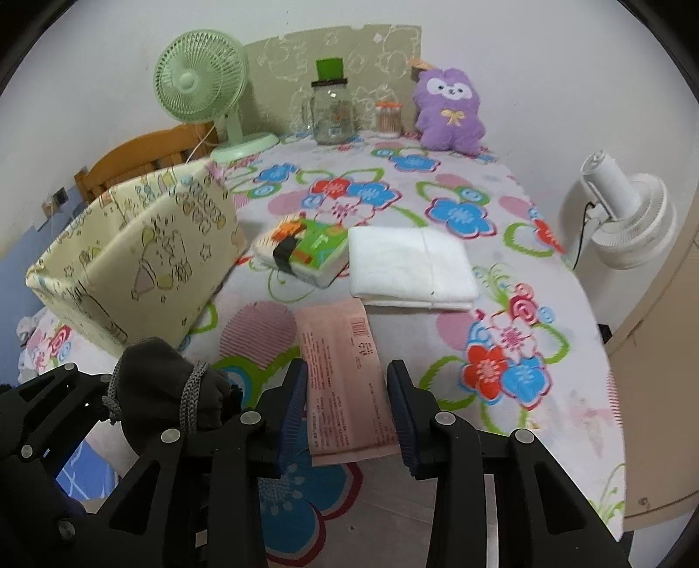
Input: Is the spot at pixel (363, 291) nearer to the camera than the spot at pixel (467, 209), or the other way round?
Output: the spot at pixel (363, 291)
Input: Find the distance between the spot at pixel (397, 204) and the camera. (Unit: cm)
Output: roughly 28.6 cm
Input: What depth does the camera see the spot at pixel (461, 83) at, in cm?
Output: roughly 37.4 cm
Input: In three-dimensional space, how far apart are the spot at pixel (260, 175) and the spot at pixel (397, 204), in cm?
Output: roughly 24.2 cm
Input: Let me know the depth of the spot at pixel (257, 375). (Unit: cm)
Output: roughly 15.9 cm
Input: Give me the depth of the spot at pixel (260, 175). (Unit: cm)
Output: roughly 38.9 cm
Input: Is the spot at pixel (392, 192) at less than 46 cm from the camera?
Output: yes
